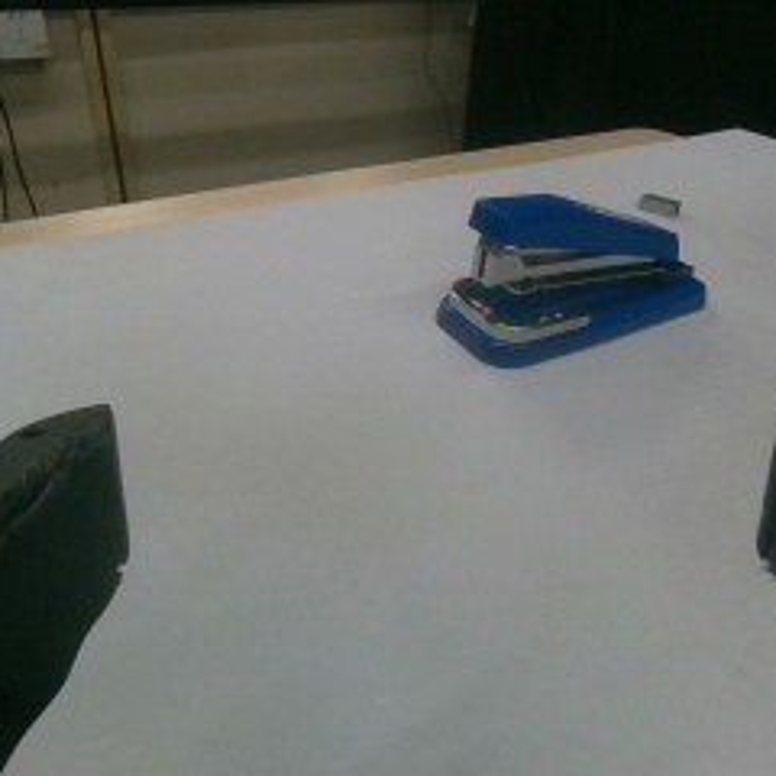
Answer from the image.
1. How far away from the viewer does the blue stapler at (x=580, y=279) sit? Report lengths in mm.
Close to 313 mm.
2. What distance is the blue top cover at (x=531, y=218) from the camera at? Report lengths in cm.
Somewhere near 28.6 cm.
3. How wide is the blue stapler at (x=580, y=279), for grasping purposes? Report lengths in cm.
The blue stapler at (x=580, y=279): about 6.9 cm.
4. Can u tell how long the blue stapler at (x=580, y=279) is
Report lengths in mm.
It's about 109 mm long.
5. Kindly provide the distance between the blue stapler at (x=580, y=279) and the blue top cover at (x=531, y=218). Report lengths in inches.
The distance is about 1.7 in.
